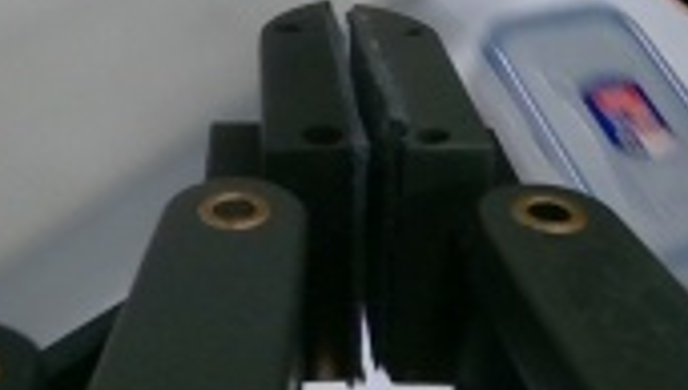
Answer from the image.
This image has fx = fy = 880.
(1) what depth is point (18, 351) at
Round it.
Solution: Depth: 6 cm.
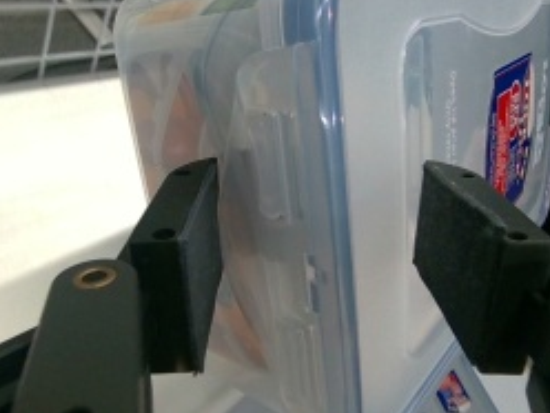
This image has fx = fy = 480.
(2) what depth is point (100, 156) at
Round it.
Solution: Depth: 46 cm.
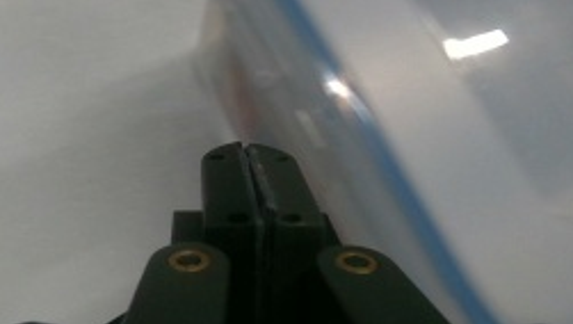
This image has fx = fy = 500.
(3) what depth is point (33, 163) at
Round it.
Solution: Depth: 13 cm.
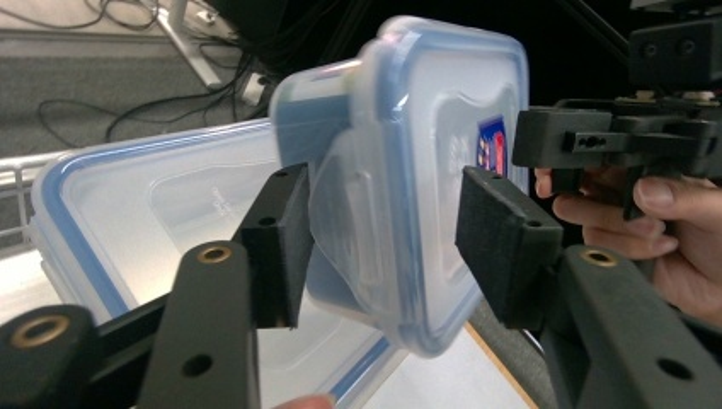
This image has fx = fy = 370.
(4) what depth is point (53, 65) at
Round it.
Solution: Depth: 131 cm.
